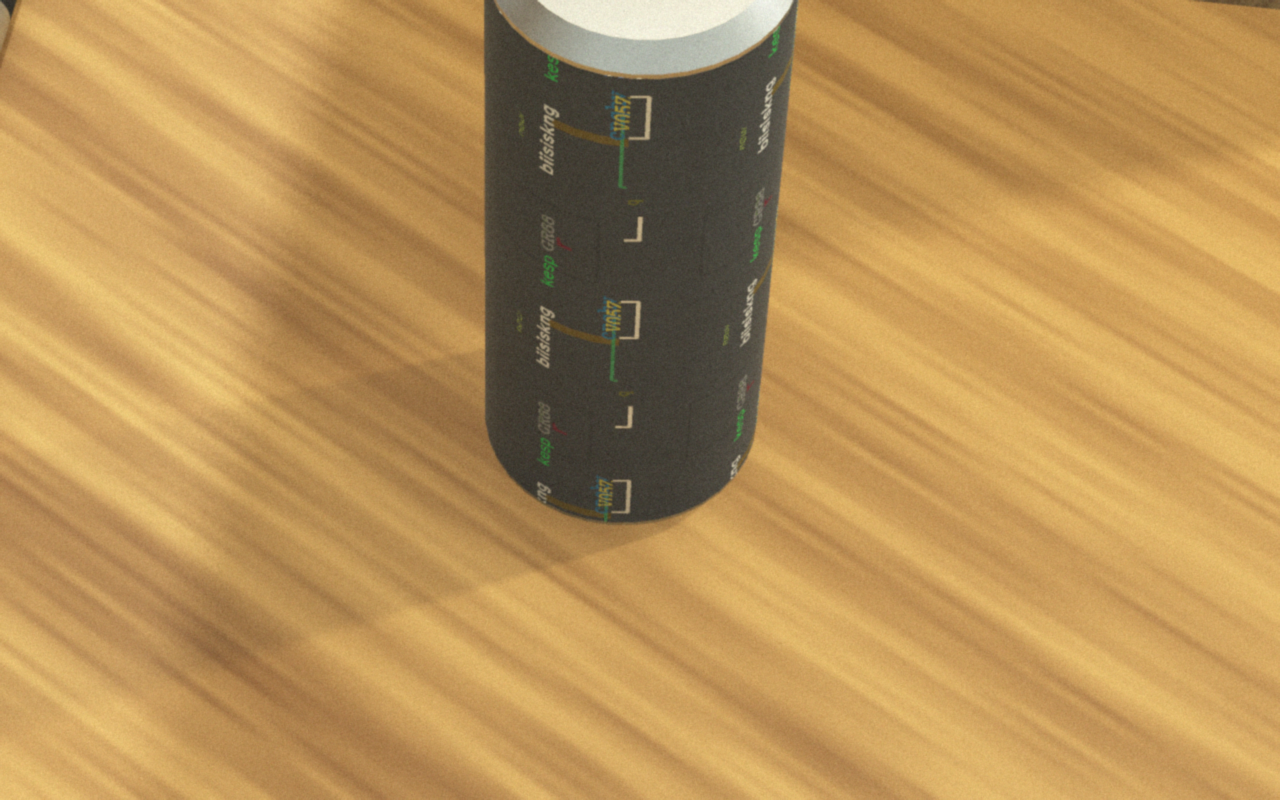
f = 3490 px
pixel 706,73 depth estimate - 57.0 centimetres
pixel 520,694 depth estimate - 64.8 centimetres
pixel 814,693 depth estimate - 65.0 centimetres
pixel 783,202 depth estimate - 72.3 centimetres
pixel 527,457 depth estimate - 66.1 centimetres
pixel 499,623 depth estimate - 65.7 centimetres
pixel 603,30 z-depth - 56.7 centimetres
